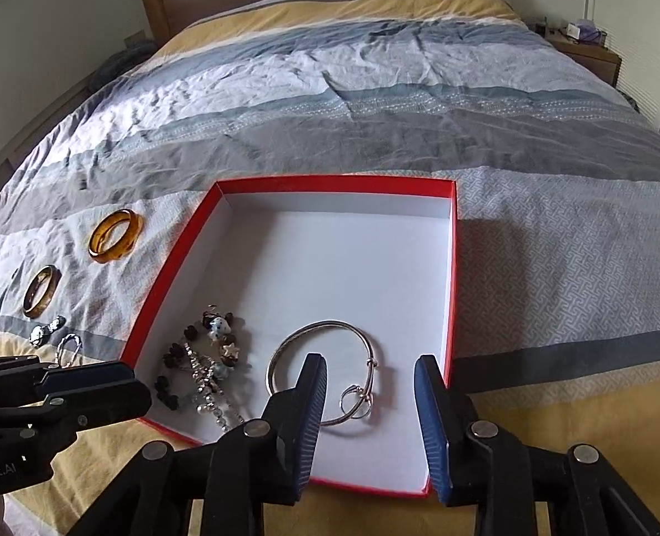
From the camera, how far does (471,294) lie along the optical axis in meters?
0.21

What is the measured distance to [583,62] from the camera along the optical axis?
0.98 meters

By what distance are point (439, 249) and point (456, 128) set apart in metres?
0.19

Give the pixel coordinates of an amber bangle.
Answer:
[115,236]

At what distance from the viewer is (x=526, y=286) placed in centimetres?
20.4

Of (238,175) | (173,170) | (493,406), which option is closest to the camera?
(493,406)

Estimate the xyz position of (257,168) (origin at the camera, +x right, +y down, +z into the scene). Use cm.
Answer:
(-8.2, -11.1, 36.6)

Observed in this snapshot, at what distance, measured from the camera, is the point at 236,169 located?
0.38 m

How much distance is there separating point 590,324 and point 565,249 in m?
0.07

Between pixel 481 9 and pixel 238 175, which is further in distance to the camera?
pixel 481 9

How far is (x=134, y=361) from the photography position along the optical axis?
207mm

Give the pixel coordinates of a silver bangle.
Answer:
(326, 376)

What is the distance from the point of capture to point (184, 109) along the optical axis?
0.60 m

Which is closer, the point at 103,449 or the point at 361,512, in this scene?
the point at 361,512

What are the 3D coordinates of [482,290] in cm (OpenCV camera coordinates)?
(10.1, 1.5, 21.2)

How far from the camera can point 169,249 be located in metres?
0.31

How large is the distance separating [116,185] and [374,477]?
0.50 m

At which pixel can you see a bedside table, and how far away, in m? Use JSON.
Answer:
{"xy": [585, 49], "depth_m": 0.937}

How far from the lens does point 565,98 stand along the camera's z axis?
394 mm

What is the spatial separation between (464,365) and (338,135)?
29.6cm

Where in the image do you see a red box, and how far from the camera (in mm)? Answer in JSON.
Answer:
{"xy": [455, 254], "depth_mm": 195}

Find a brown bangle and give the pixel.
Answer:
[40,290]
